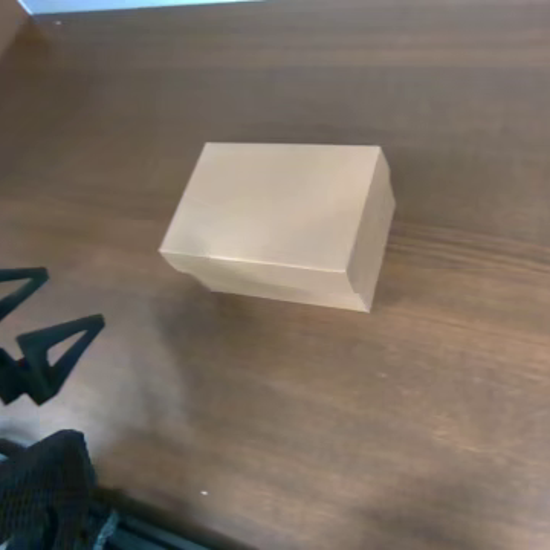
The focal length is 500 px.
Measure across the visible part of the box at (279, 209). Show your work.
True span ≈ 15.6 cm
Edge pixels: (268, 296), (288, 145)
Apparent span = √((288 - 268)² + (296 - 145)²) = 152 px
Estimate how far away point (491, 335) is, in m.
0.462
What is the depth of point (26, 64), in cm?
92.0
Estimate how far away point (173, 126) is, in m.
0.722
